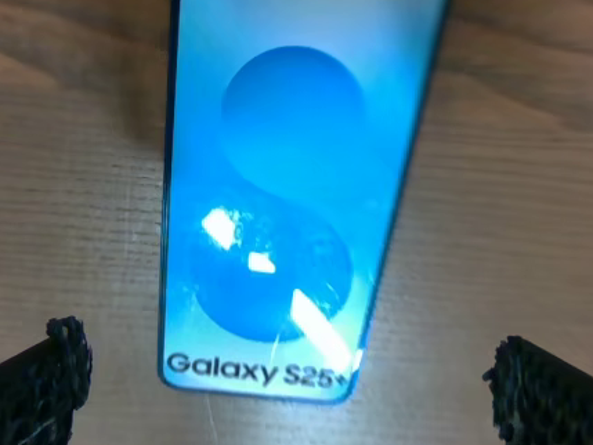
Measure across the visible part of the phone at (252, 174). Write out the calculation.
Physical size ≈ 7.4 cm
Endpoints: (165, 170), (403, 181)
Apparent size = √((403 - 165)² + (181 - 170)²) = 238 px
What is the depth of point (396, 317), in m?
0.172
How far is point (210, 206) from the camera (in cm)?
14.2
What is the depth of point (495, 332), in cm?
17.6
